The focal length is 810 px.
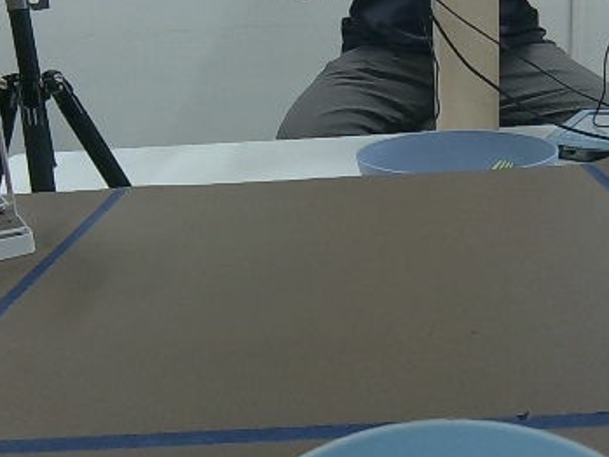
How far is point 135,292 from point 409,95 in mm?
1152

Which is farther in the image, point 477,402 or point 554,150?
point 554,150

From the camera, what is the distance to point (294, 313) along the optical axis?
0.433 m

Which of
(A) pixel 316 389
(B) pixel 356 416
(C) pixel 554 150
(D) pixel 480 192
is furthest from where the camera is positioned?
(C) pixel 554 150

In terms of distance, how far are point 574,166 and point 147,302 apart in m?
0.394

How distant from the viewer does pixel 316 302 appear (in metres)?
0.444

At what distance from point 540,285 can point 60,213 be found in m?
0.387

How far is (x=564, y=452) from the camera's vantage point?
212 mm

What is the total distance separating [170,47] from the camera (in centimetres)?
248.8

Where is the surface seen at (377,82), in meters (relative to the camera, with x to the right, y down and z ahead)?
(0.138, -0.275, 1.519)

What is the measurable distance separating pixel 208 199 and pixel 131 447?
1.173 ft

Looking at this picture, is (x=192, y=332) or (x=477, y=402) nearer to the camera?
(x=477, y=402)

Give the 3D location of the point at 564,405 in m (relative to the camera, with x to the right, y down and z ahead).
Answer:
(0.105, 0.072, 0.325)

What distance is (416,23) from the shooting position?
1.568 meters

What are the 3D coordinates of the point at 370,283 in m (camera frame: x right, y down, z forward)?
(0.038, 0.032, 0.465)

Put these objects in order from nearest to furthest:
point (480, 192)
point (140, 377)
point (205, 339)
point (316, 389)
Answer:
point (316, 389), point (140, 377), point (205, 339), point (480, 192)

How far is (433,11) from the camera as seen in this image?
1.241m

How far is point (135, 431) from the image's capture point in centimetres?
33.3

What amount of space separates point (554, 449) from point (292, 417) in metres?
0.141

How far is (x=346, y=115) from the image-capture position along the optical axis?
1.450 meters

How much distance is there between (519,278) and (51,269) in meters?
0.292

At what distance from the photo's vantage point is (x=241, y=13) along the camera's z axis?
2448mm

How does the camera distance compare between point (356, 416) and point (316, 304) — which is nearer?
point (356, 416)
